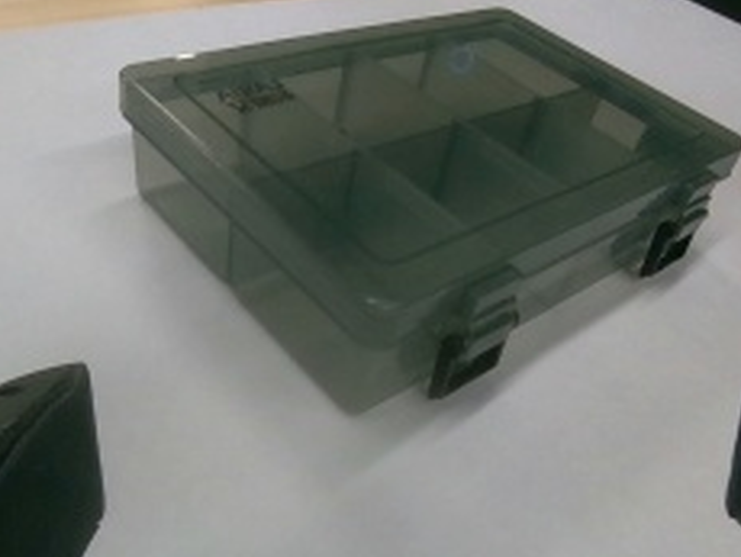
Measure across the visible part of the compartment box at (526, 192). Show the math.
Real size ≈ 20.0 cm
Opposite edges: (189, 244), (731, 162)
Size in pixels = √((731 - 189)² + (244 - 162)²) = 548 px
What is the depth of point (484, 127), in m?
0.260
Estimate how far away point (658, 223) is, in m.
0.255
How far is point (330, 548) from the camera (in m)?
0.171
